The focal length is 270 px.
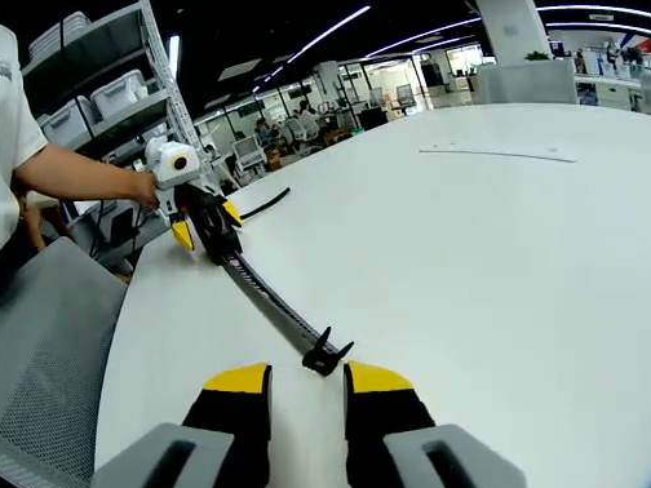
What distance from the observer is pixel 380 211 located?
0.31 metres

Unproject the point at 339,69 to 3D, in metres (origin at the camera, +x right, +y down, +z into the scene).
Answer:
(0.323, -3.556, 4.761)

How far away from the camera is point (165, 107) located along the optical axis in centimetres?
114.8

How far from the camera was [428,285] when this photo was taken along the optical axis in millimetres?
178

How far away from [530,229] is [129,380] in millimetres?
368

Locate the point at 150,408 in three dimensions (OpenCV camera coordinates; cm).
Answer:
(-12.7, 12.4, 14.4)

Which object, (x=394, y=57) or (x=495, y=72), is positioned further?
(x=394, y=57)

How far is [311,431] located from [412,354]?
6.7 centimetres

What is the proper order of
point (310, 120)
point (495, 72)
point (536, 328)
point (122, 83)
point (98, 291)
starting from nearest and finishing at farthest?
point (536, 328) → point (98, 291) → point (495, 72) → point (122, 83) → point (310, 120)

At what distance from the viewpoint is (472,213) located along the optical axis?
0.23 m

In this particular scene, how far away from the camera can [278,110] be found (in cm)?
507.9

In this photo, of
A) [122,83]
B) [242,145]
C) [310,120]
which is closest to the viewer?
[122,83]

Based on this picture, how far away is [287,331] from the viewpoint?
0.19 metres

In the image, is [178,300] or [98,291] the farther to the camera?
[98,291]

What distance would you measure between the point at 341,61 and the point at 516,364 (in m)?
6.02

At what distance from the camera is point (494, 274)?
160mm

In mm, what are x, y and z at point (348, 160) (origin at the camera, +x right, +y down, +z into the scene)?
(52, -187, 594)

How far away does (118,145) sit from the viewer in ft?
4.04

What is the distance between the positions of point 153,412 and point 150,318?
0.507 feet

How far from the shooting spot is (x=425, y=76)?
4764 millimetres

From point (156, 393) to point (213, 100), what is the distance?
583.4cm

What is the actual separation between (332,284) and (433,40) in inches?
252.38

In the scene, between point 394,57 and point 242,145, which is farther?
point 394,57
